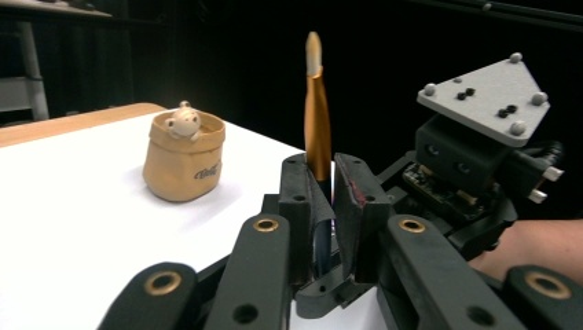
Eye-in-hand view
(1) What's the z-distance of the pen @ (318, 124) from the camera? (Unit: inches)
Solution: Roughly 4.0 inches.
(2) For the log: distance between the point at (343, 173) and the pen @ (318, 124)? (Unit: inches)
Solution: Roughly 0.8 inches.
(3) At what distance from the camera does the point at (462, 117) appear? (Unit: inches)
Solution: Roughly 5.5 inches.
